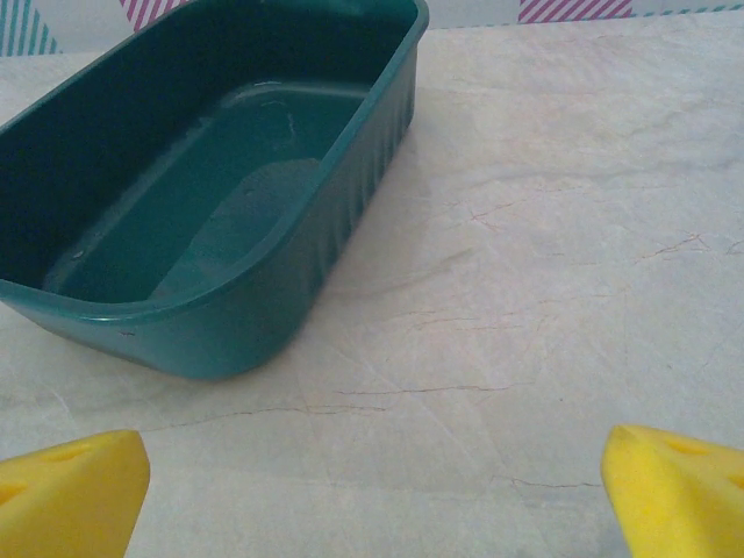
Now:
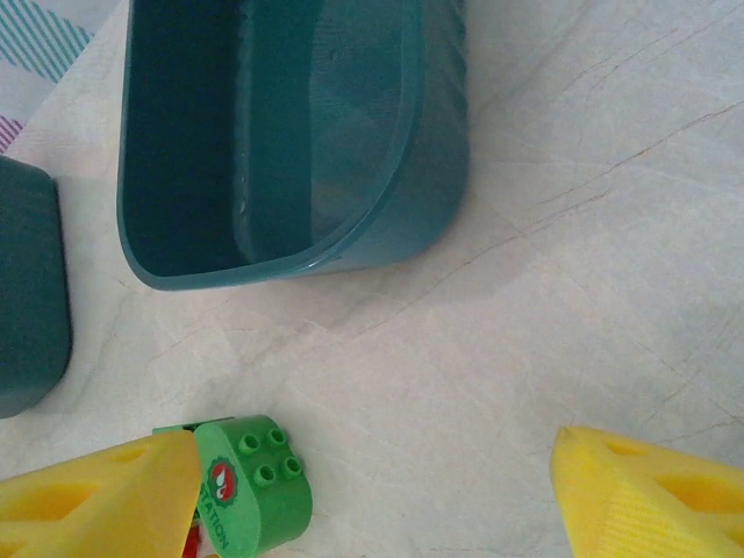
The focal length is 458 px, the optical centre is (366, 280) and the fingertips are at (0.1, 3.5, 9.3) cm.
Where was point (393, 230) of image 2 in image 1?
[197, 338]
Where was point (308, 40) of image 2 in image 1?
[241, 175]
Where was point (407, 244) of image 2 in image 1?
[204, 362]
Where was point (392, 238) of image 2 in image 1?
[192, 346]
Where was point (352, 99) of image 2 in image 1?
[238, 225]
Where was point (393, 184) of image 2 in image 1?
[218, 292]
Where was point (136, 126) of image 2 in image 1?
[30, 124]
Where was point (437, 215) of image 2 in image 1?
[247, 351]
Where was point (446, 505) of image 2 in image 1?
out of view
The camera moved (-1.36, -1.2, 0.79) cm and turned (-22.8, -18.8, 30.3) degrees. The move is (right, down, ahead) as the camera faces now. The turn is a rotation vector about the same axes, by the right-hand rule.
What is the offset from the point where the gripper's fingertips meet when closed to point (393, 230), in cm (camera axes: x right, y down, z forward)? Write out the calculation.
In image 1: (197, 338)
Lens distortion: small
Without the rotation = (197, 338) rotated by (22.8, 18.8, -30.3) degrees = (352, 197)
Disparity in x = 352 - 393 = -41 px
Pixels from centre = 352 - 366 = -14 px
Depth = (focal length · move right - pixels from centre · move ahead) / disparity = (458 · (-1.36) - (-14) · 0.79) / (-41) = (-622.88 - (-11.06)) / (-41) = -611.82 / (-41) = 14.9 cm
Right of the camera = (x - centre x) · depth / focal length = (393 - 366) · 14.9 / 458 = 0.9 cm
Down from the camera = (y - centre y) · depth / focal length = (230 - 280) · 14.9 / 458 = -1.6 cm
From the fingertips = (right, down, depth) - fingertips = (0.9, -1.6, 14.9) - (0.1, 3.5, 9.3) = (0.8, -5.1, 5.6) cm
Between the fingers? no
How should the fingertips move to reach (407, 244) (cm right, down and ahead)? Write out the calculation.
In image 1: (204, 362)
Lens distortion: small
Without the rotation = (204, 362) rotated by (22.8, 18.8, -30.3) degrees = (369, 213)
Disparity in x = 369 - 407 = -38 px
Pixels from centre = 369 - 366 = 3 px
Depth = (focal length · move right - pixels from centre · move ahead) / disparity = (458 · (-1.36) - 3 · 0.79) / (-38) = (-622.88 - 2.37) / (-38) = -625.25 / (-38) = 16.5 cm
Right of the camera = (x - centre x) · depth / focal length = (407 - 366) · 16.5 / 458 = 1.5 cm
Down from the camera = (y - centre y) · depth / focal length = (244 - 280) · 16.5 / 458 = -1.3 cm
From the fingertips = (right, down, depth) - fingertips = (1.5, -1.3, 16.5) - (0.1, 3.5, 9.3) = (1.4, -4.8, 7.2) cm
Between the fingers? no
